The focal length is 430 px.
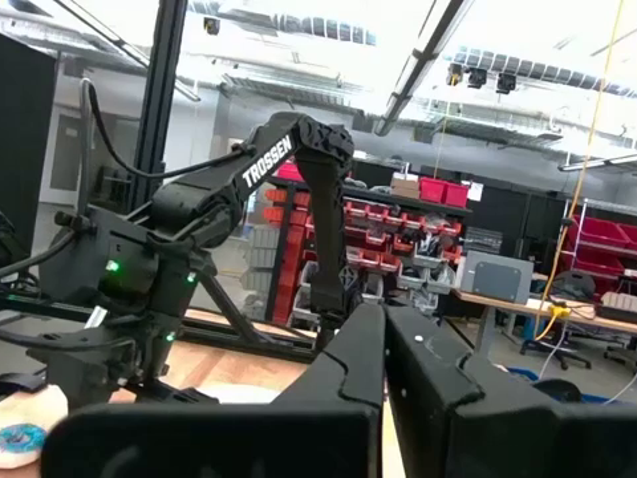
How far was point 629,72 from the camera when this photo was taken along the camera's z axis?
11.496 feet

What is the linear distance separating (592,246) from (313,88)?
3.06 m

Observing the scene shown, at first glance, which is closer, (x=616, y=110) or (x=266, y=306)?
(x=266, y=306)

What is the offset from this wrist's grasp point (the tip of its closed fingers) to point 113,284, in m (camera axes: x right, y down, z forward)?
(-0.176, 0.017, 0.234)

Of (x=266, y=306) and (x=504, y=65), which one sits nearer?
(x=266, y=306)

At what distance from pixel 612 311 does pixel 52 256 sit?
8.798 ft

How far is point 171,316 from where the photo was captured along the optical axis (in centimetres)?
39.6

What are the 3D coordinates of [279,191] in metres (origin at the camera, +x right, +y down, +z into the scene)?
(-0.247, -0.302, 2.766)

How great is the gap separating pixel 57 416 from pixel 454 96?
437.8cm

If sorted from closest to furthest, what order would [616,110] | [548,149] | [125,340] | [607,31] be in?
1. [125,340]
2. [607,31]
3. [616,110]
4. [548,149]

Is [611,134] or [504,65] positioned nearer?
[504,65]

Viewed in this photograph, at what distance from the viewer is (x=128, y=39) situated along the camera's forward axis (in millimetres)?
4152

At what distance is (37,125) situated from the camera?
2715 millimetres

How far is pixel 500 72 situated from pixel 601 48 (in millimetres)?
786

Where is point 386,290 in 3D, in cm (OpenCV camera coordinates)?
(35.3, 26.2, 219.3)

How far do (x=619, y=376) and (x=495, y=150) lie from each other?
8.242ft

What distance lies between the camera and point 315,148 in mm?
561

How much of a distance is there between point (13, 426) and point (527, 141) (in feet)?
16.42

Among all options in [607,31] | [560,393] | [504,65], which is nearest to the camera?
[560,393]

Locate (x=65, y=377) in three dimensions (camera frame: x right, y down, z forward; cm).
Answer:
(-19.2, 10.6, 33.5)

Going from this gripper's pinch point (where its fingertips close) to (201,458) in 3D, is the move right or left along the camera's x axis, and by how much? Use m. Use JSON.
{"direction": "left", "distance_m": 0.026}

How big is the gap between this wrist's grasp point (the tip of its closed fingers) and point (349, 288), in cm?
61.6

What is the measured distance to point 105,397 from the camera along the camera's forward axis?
347 mm

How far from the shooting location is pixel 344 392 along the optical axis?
61 mm

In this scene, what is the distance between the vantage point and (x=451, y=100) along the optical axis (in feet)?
14.15

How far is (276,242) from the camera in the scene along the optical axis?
275.4 centimetres

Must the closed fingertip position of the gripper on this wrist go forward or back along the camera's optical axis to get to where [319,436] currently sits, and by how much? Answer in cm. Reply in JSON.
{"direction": "back", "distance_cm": 7.3}
